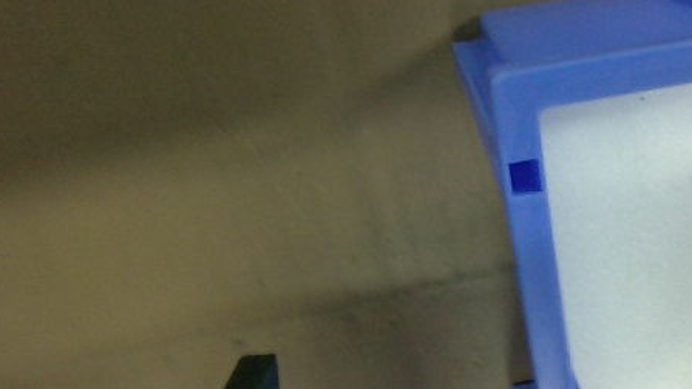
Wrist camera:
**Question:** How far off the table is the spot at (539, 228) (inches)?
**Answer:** 4.8 inches

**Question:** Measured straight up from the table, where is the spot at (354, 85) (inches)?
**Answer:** 0.0 inches

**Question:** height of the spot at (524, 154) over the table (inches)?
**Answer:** 5.0 inches

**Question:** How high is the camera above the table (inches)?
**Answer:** 12.2 inches

